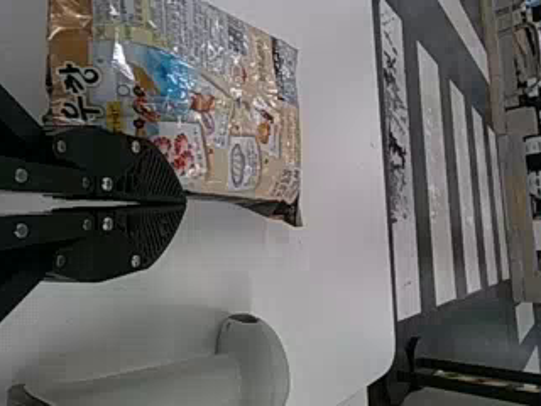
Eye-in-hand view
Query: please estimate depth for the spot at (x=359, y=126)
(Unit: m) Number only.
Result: 0.51
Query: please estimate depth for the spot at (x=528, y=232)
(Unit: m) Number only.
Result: 6.13
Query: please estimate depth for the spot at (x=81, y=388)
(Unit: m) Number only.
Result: 0.19
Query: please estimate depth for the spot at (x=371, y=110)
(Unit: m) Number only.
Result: 0.54
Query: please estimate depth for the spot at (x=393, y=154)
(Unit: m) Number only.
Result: 2.45
